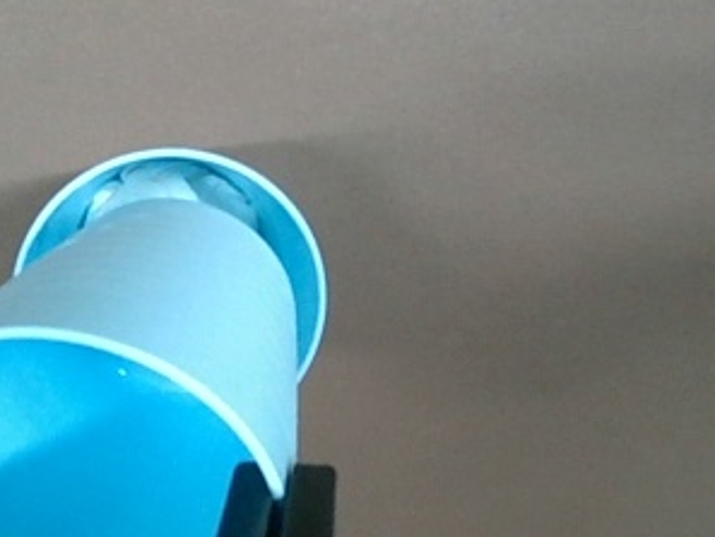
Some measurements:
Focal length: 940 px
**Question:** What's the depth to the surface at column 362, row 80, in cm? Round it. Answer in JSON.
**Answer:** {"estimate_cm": 30}

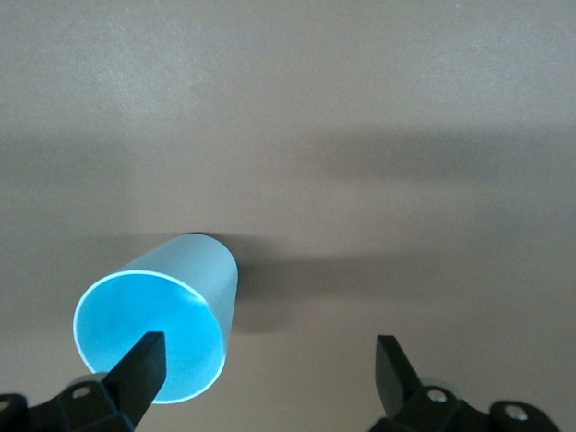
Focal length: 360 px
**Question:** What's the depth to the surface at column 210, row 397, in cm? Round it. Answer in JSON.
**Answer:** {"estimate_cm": 29}

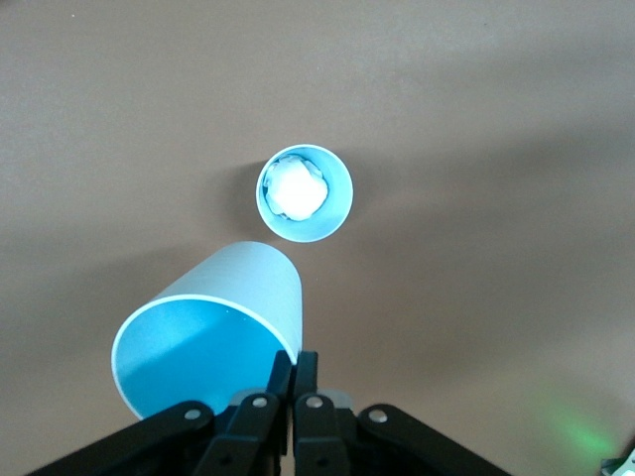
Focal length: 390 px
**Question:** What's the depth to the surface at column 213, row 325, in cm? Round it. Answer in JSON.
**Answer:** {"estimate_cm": 22}

